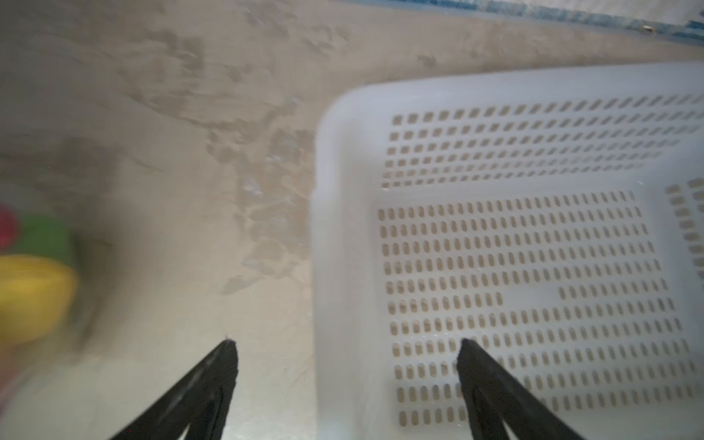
Prompt: What left-right shift would put the TCP in line with the white perforated basket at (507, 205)?
Response: right by 15.7 centimeters

Prompt: What forward advance puts the fingertips level with the white perforated basket?
Response: around 15.6 centimeters

